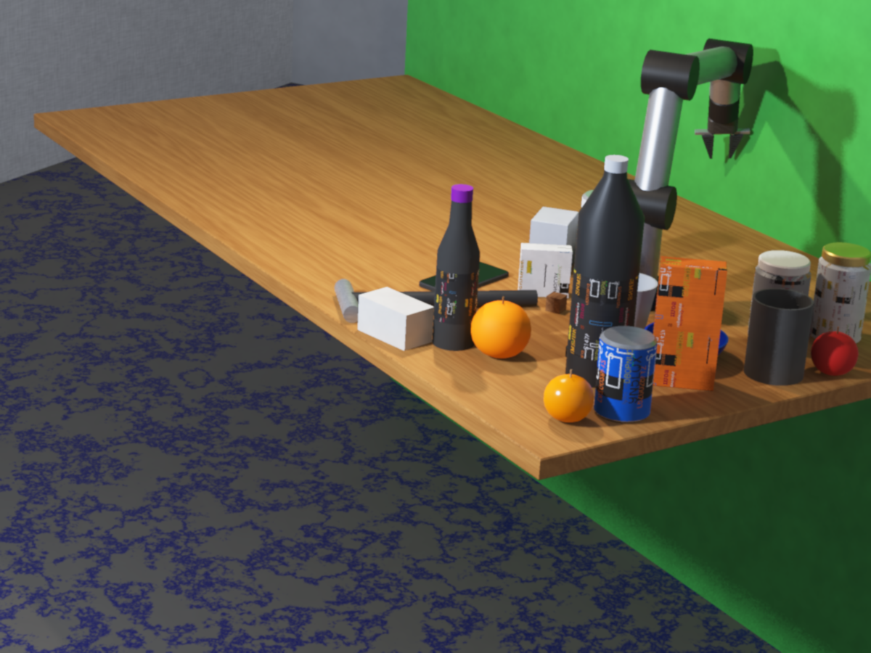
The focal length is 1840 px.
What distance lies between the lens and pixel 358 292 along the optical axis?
109.64 inches

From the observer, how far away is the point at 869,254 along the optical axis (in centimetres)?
264.3

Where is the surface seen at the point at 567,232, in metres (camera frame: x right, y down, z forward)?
(0.205, -0.146, 2.863)

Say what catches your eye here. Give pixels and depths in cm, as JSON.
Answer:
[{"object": "jar", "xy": [841, 289], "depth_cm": 263.8}, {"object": "block", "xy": [395, 318], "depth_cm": 257.8}]

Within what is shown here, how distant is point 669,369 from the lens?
2.498 metres

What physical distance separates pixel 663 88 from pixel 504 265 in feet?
1.328

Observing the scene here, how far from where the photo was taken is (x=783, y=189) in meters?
3.083

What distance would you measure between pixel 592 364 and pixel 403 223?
2.320ft

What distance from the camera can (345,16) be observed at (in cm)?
662.1

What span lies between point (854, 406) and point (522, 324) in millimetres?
758

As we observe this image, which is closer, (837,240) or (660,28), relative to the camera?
(837,240)

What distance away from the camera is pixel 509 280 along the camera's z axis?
9.401 ft

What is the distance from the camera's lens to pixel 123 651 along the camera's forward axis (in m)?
3.171

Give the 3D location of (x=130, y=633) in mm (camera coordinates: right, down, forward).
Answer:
(-535, 538, 3228)

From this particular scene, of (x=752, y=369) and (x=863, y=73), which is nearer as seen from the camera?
(x=752, y=369)

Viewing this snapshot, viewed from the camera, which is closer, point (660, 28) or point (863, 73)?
point (863, 73)

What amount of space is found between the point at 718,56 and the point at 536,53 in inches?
30.40

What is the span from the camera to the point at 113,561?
345.9 centimetres
